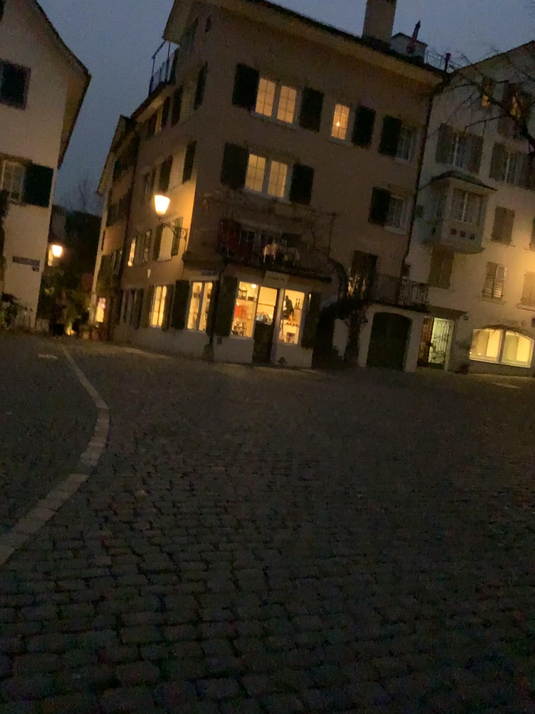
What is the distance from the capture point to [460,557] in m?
3.66

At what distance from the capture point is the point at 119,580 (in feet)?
9.16

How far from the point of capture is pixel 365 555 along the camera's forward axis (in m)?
3.52

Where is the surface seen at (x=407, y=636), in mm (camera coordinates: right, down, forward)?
(617, 1260, 2617)

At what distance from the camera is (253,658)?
7.52ft

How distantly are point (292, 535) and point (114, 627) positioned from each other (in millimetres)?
1526

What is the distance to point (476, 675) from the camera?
7.73ft

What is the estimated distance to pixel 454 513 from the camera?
15.1 feet

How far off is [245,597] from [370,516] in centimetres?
172

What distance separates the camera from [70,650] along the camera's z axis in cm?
219

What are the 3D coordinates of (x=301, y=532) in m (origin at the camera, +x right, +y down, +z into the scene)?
(0.22, 1.16, 3.76)

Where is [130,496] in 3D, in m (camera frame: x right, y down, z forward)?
(-0.91, 0.99, 4.01)

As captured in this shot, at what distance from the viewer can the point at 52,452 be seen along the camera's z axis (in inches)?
187

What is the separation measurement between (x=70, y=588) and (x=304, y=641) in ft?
3.49

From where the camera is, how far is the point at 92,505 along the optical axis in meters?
3.75
